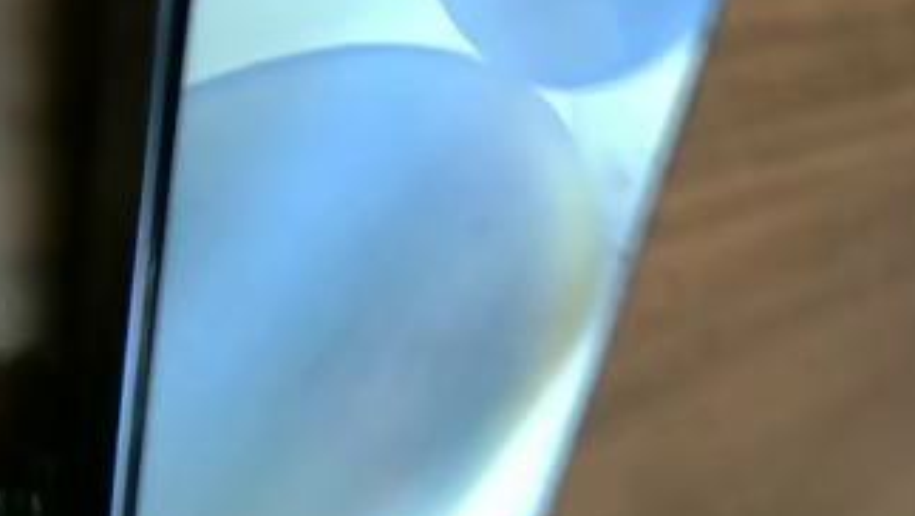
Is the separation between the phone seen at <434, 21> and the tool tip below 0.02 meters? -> No.
